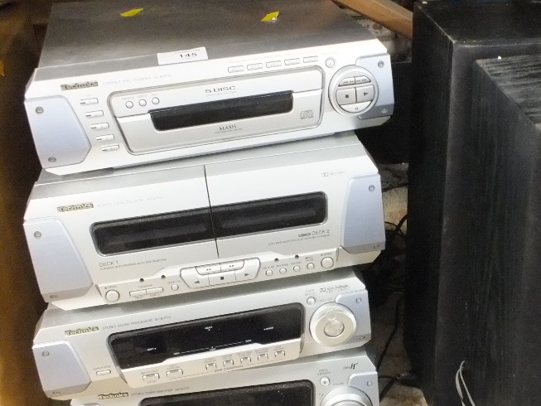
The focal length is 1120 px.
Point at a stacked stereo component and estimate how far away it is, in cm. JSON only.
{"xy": [205, 223], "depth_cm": 89.2}
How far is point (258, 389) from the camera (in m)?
0.99
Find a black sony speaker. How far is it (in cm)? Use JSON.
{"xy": [455, 155], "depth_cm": 93.5}
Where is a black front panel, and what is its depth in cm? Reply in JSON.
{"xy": [207, 335], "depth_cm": 94.1}
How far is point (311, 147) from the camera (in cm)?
91.7
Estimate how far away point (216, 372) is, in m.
0.96
